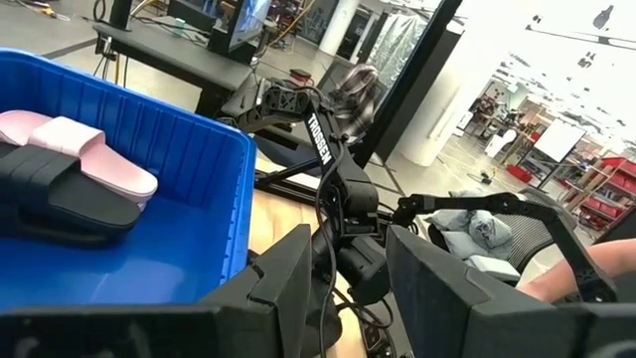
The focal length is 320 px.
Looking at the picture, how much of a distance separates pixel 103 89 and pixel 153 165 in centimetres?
15.7

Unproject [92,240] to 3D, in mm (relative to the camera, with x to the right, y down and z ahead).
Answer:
(-347, 88, 485)

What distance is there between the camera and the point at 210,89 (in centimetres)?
104.6

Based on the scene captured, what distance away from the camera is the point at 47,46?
2423 mm

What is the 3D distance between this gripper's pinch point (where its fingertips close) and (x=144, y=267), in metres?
0.494

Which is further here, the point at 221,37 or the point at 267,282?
the point at 221,37

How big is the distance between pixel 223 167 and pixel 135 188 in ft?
0.513

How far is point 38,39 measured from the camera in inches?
96.31

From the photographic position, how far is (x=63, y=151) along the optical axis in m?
0.501

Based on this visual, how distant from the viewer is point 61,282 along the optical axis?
16.95 inches

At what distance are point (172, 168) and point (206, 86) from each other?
493mm

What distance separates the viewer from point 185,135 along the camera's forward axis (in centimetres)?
61.2

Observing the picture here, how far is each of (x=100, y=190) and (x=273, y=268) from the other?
56.2 centimetres

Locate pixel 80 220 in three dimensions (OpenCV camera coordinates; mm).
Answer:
(-353, 56, 469)

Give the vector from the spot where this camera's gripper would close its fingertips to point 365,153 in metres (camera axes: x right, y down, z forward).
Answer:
(0.108, -0.095, 0.753)

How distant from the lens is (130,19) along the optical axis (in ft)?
3.328

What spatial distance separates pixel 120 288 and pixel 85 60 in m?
2.806

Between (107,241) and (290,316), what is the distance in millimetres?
541

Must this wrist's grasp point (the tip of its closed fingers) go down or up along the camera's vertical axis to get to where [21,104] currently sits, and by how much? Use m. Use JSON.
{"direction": "up", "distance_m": 0.154}

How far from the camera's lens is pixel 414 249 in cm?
8.4

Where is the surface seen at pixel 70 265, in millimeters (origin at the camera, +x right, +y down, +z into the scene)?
(-357, 118, 453)

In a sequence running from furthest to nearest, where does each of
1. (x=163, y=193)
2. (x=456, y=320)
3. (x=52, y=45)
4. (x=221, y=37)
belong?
(x=52, y=45), (x=221, y=37), (x=163, y=193), (x=456, y=320)

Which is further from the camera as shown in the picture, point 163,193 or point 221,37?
point 221,37

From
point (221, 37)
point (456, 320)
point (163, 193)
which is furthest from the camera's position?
point (221, 37)

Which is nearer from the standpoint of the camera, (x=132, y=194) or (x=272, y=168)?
(x=132, y=194)

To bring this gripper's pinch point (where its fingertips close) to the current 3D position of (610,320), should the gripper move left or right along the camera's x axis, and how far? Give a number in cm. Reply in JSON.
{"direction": "right", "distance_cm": 2.2}

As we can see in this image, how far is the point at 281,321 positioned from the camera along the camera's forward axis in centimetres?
6.2
